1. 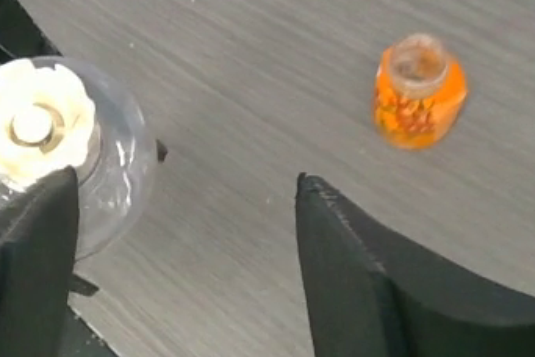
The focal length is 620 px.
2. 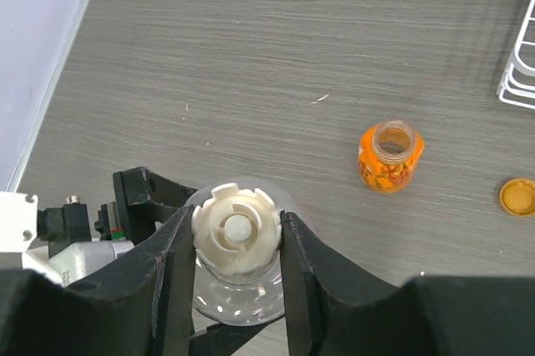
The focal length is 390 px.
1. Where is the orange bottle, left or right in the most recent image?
right
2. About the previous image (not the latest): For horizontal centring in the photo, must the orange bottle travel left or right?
left
